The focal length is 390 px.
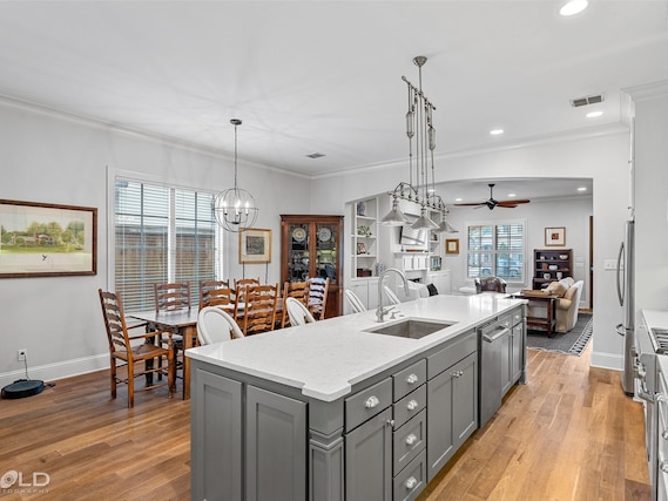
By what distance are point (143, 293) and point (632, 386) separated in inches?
210

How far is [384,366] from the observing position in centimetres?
171

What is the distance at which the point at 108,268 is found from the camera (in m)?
4.53

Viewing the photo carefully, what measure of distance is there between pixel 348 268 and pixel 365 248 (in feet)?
2.97

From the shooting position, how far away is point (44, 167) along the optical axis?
407 centimetres

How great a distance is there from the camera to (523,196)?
9.51m

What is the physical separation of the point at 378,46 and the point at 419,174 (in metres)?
3.69

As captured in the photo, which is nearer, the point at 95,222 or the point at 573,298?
the point at 95,222

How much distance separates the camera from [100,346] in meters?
4.50

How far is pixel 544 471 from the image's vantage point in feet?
7.78

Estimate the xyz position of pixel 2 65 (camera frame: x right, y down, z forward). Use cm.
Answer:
(-259, -145, 314)

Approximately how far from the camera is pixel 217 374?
1.83 metres

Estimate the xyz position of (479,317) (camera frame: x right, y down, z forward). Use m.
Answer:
(1.10, 0.50, 2.91)

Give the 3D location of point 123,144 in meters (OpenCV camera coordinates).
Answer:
(-2.49, -1.25, 4.71)

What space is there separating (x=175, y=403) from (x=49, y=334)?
5.56ft

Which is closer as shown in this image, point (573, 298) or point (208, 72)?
point (208, 72)

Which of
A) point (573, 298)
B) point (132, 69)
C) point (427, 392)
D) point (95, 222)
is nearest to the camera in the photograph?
point (427, 392)

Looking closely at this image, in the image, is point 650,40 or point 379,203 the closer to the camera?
point 650,40

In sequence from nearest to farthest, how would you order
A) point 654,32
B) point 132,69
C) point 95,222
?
point 654,32
point 132,69
point 95,222

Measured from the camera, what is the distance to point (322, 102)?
381cm

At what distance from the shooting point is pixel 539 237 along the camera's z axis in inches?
391

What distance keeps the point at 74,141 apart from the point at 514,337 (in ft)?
16.2

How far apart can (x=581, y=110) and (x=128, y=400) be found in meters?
5.18
